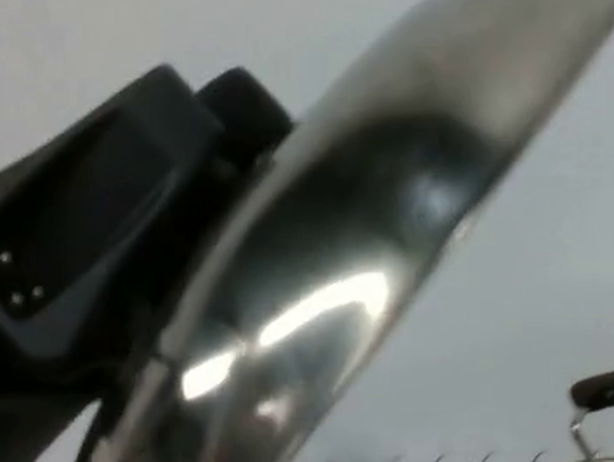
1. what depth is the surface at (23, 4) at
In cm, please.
79.5
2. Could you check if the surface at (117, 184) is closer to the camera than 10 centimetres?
No.
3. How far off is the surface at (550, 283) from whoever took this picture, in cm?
65.5
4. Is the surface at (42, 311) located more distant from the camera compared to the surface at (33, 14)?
No.
